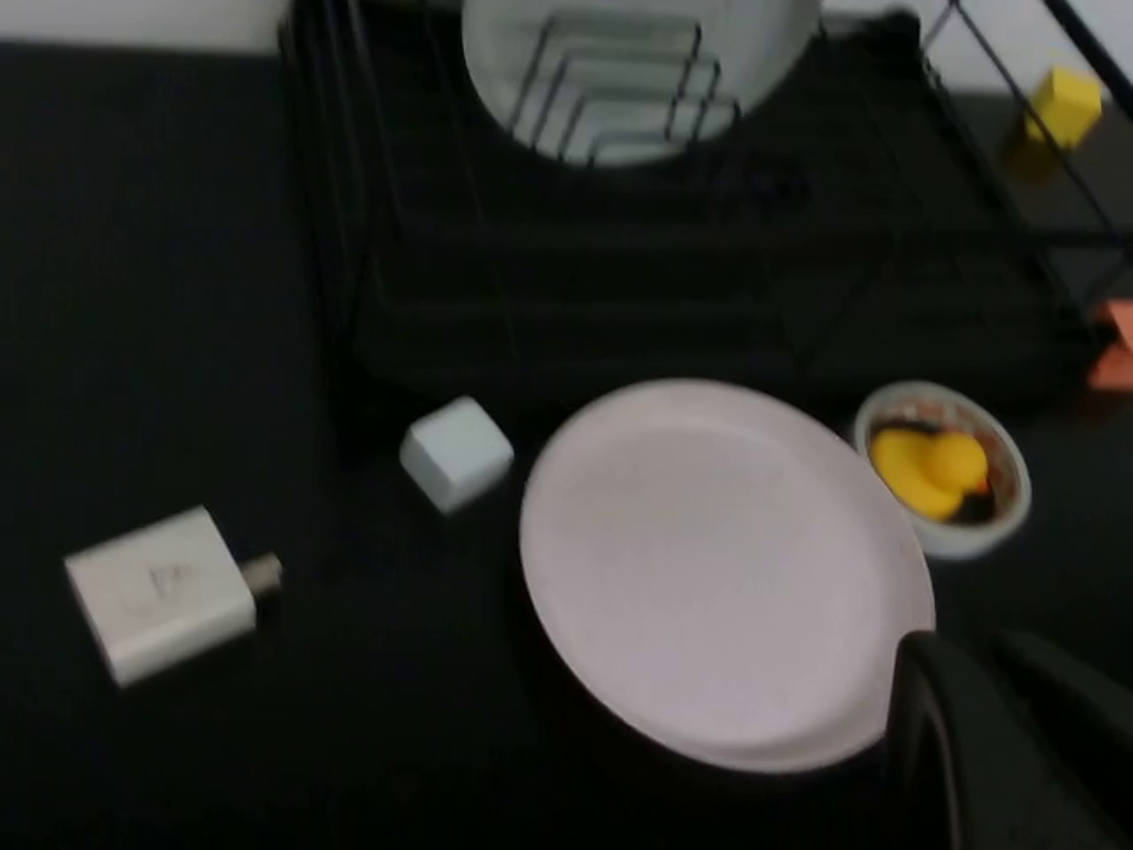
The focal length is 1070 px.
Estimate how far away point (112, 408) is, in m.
0.464
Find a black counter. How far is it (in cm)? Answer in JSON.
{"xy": [160, 319], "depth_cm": 49.9}
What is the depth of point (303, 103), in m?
0.591
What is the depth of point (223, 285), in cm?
52.0
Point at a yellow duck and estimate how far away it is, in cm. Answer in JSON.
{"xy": [928, 468], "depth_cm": 51.0}
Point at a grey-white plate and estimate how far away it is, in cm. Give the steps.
Pixel: (639, 71)
Edges: (471, 83), (781, 83)
Apparent size = 781 - 471 = 310 px
True size ≈ 16.6 cm
Depth = focal length · true size / apparent size = 1070 · 16.6 / 310 = 57.3 cm
